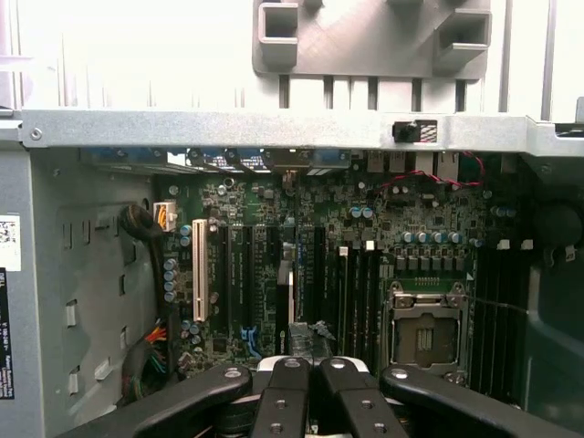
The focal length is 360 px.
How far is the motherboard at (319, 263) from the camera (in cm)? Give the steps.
Real size ≈ 27.1 cm
Edges: (166, 261), (477, 267)
Size in pixels = √((477 − 166)² + (267 − 261)²) = 311 px
Distance from the camera = focal length × real size ÷ size in pixels = 360 × 27.1 ÷ 311 = 31.4 cm
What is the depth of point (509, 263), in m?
0.312
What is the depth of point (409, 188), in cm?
30.7
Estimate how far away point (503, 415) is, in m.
0.082
